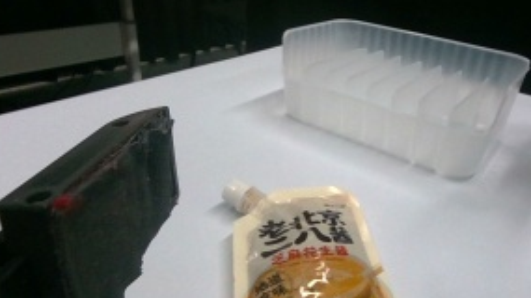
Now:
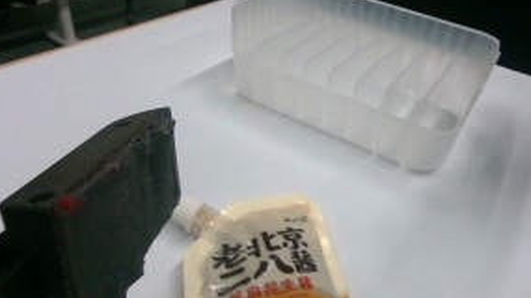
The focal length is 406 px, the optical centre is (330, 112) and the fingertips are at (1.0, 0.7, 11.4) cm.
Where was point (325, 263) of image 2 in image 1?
[360, 239]
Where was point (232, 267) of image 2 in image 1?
[276, 236]
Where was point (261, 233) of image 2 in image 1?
[303, 212]
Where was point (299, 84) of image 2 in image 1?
[340, 98]
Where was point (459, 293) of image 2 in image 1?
[492, 277]
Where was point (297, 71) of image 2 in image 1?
[339, 87]
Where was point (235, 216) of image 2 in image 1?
[280, 201]
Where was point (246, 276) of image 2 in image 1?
[288, 242]
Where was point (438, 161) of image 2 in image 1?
[474, 168]
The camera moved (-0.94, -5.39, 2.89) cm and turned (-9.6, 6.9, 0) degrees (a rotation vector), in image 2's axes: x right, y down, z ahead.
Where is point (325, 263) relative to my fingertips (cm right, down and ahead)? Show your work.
In image 1: (360, 239)
Lens distortion: small
Corrected for the turn = (360, 239) rotated by (9.6, -6.9, 0) degrees = (311, 167)
Parallax in y = 167 - 263 = -96 px
Pixels from centre = 167 - 112 = 55 px
Depth = (focal length · move down - pixels from centre · move ahead) / parallax = (406 · (-5.39) - 55 · 2.89) / (-96) = (-2188.34 - 158.95) / (-96) = -2347.29 / (-96) = 24.5 cm
Right of the camera = (x - centre x) · depth / focal length = (325 - 330) · 24.5 / 406 = -0.3 cm
Down from the camera = (y - centre y) · depth / focal length = (263 - 112) · 24.5 / 406 = 9.1 cm
From the fingertips = (right, down, depth) - fingertips = (-0.3, 9.1, 24.5) - (1.0, 0.7, 11.4) = (-1.3, 8.4, 13.1) cm
Is that point where the fingertips would close? no
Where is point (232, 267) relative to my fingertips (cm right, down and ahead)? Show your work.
In image 1: (276, 236)
Lens distortion: small
Corrected for the turn = (276, 236) rotated by (9.6, -6.9, 0) degrees = (228, 167)
Parallax in y = 167 - 267 = -100 px
Pixels from centre = 167 - 112 = 55 px
Depth = (focal length · move down - pixels from centre · move ahead) / parallax = (406 · (-5.39) - 55 · 2.89) / (-100) = (-2188.34 - 158.95) / (-100) = -2347.29 / (-100) = 23.5 cm
Right of the camera = (x - centre x) · depth / focal length = (232 - 330) · 23.5 / 406 = -5.7 cm
Down from the camera = (y - centre y) · depth / focal length = (267 - 112) · 23.5 / 406 = 9.0 cm
From the fingertips = (right, down, depth) - fingertips = (-5.7, 9.0, 23.5) - (1.0, 0.7, 11.4) = (-6.7, 8.3, 12.1) cm
Is that point where the fingertips would close? no
